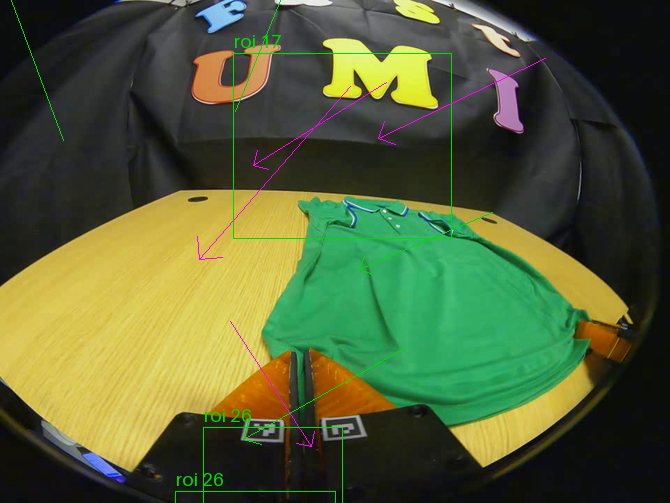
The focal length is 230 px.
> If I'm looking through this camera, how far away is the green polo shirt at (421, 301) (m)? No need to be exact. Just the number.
0.21
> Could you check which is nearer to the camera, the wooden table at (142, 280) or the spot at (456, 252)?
wooden table at (142, 280)
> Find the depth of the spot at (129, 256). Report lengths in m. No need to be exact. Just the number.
0.21
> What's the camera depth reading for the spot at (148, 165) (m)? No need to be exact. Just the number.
0.51
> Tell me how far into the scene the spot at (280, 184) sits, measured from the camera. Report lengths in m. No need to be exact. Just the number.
0.60
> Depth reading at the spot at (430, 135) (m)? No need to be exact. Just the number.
0.57
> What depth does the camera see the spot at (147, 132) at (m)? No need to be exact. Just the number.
0.45
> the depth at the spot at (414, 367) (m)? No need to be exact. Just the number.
0.14
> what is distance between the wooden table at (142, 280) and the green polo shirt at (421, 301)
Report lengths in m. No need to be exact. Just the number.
0.30
